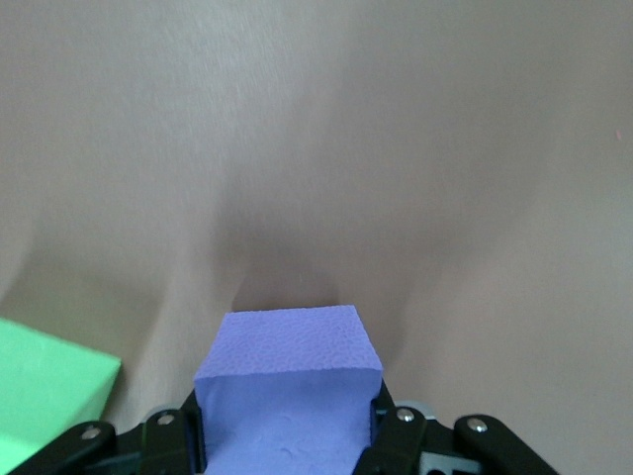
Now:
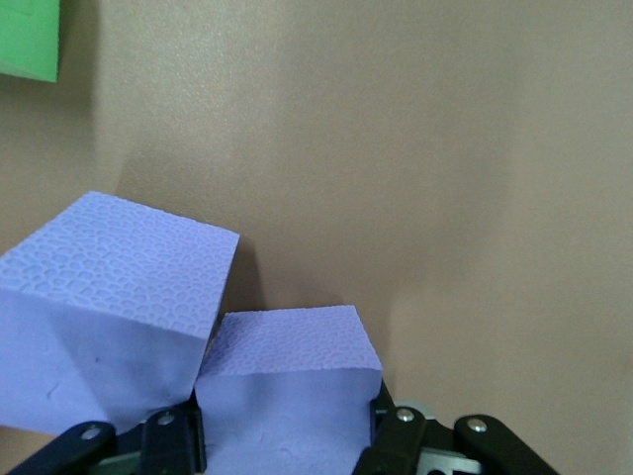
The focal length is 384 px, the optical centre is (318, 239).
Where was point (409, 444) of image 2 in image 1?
on the gripper
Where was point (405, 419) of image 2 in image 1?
on the gripper
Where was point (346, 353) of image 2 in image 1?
moved
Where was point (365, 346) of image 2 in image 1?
moved
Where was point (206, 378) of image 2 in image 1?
moved
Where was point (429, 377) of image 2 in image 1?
out of view
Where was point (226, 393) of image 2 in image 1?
moved
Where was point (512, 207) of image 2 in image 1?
out of view
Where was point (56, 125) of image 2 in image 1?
out of view
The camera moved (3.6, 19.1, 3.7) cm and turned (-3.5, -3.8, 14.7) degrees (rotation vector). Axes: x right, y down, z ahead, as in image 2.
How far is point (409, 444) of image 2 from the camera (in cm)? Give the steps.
Match in image 1: it moves with the camera, so can't triangulate
Estimated depth ≈ 9.7 cm
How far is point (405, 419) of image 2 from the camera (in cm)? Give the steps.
Match in image 1: it moves with the camera, so can't triangulate
Estimated depth ≈ 11.1 cm
